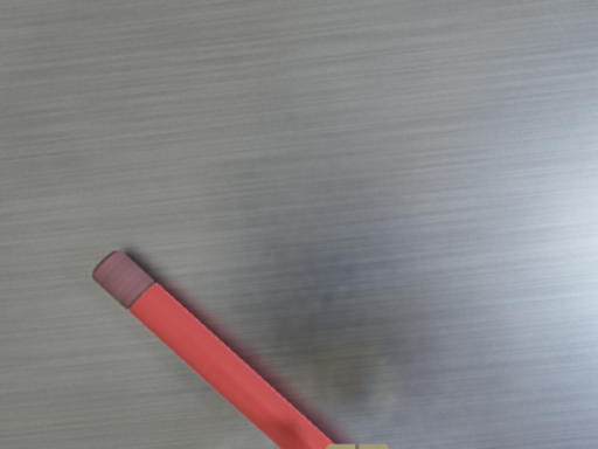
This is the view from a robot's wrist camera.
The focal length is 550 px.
Q: So how far away from us is the pen at (206, 354) in this picture?
A: Around 14.0 centimeters.
Q: Depth to pixel (154, 437), please.
A: Around 15.1 centimeters.
Q: Estimate the distance between the camera and pixel (255, 63).
A: Around 14.8 centimeters.
Q: Looking at this photo, what's the depth of pixel (85, 402)?
A: Around 15.1 centimeters.
Q: the depth at pixel (255, 274)?
A: Around 14.9 centimeters.
Q: Checking: how far is pixel (417, 296) from my camera right now?
A: Around 14.8 centimeters.
